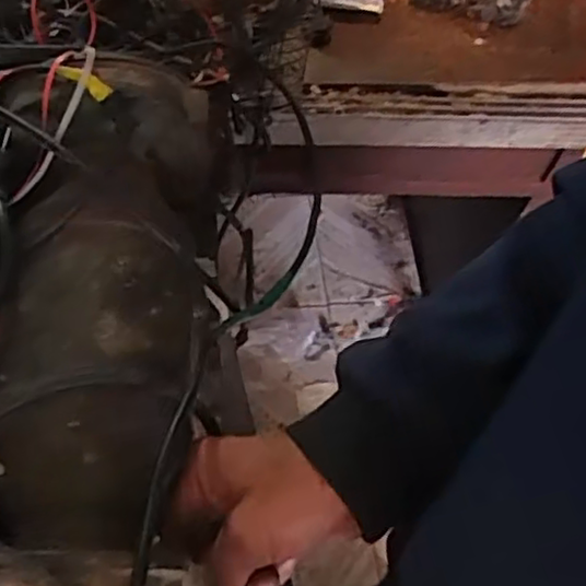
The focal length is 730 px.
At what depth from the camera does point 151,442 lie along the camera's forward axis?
39.3 cm

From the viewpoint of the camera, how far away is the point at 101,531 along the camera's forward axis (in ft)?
1.241

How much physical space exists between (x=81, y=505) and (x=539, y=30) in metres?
0.829

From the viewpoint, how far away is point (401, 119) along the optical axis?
2.814ft

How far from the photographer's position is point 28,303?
1.383 ft

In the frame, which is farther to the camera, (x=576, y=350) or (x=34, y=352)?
(x=34, y=352)

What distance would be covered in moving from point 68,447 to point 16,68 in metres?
0.277

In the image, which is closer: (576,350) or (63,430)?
(576,350)

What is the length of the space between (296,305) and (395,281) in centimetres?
24.5

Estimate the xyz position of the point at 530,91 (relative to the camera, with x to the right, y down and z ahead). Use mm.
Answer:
(281, -245, 893)

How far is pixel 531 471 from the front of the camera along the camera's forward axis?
319 mm

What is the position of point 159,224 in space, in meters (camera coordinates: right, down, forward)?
(-0.088, -0.045, 0.464)

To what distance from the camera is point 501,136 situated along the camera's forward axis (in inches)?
35.19

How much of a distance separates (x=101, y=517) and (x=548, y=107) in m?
0.729

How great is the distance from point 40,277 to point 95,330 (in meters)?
0.058

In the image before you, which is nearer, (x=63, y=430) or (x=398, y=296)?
(x=63, y=430)

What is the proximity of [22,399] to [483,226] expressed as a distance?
166.4 cm

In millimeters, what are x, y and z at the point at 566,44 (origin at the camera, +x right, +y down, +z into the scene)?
(338, -314, 928)

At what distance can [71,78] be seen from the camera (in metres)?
0.458

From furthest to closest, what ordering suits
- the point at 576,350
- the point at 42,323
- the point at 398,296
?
1. the point at 398,296
2. the point at 42,323
3. the point at 576,350

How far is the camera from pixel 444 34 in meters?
0.933

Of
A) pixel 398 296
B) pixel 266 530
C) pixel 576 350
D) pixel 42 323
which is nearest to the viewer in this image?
pixel 576 350

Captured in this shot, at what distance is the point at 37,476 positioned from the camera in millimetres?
380
